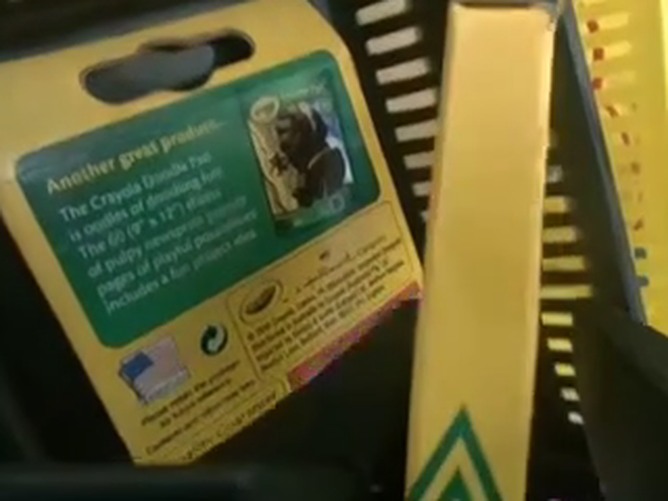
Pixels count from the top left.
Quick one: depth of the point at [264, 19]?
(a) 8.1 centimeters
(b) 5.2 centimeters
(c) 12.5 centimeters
c
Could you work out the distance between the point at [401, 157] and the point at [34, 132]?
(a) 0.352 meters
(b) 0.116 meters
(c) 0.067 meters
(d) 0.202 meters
c
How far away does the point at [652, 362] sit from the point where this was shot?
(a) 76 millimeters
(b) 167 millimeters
a
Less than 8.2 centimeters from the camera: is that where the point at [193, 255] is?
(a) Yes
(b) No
b
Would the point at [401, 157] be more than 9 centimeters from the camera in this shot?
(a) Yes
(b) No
a
